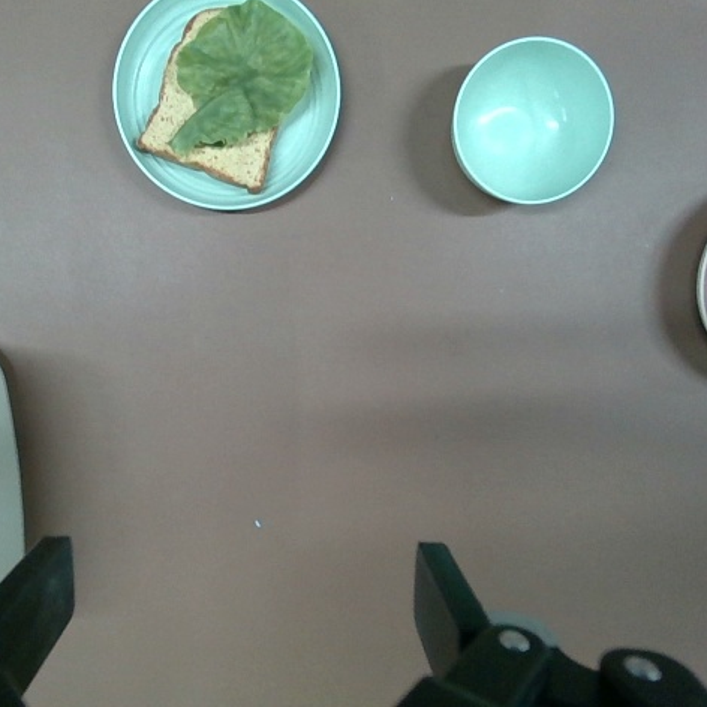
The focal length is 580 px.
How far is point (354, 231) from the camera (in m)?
0.542
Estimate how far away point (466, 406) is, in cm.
56.3
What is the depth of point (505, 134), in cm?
52.6
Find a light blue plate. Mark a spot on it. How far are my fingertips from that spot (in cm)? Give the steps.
Where the fingertips would meet: pixel (245, 573), depth ≈ 16.4 cm
Light blue plate: pixel (304, 134), depth ≈ 52.3 cm
Forward = object depth − fingertip depth = 52.3 − 16.4 = 35.9 cm
Right of the fingertips ≈ 3.1 cm
Down from the fingertips ≈ -26.1 cm
Straight-line distance = √(forward² + right² + down²) = √(35.9² + 3.1² + (-26.1)²) = 44.5 cm
